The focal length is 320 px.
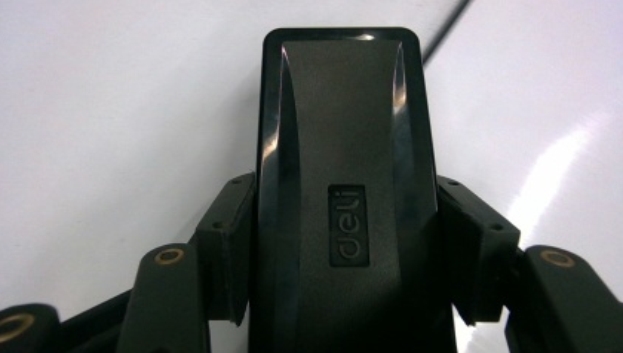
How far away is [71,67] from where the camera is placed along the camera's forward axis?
13.9 centimetres

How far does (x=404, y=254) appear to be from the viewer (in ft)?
0.239

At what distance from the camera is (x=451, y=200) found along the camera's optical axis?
7.6 centimetres

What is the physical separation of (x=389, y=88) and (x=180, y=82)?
0.093 metres

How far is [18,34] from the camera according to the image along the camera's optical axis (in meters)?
0.144

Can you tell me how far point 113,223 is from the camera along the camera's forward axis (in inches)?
4.69

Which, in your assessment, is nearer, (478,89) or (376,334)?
(376,334)

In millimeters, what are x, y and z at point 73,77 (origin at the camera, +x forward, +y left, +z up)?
(138, 102, 42)

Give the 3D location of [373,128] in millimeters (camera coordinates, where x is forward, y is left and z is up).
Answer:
(83, -16, 12)

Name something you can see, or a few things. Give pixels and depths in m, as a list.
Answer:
- eraser (343, 192): 0.077 m

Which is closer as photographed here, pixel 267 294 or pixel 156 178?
pixel 267 294

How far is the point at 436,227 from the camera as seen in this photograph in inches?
2.98

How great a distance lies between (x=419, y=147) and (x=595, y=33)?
0.406 ft

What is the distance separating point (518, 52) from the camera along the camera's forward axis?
13.6cm

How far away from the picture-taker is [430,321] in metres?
0.069

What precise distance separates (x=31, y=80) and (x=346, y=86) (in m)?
0.140

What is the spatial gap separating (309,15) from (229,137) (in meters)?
0.068

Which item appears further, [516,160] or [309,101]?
[516,160]
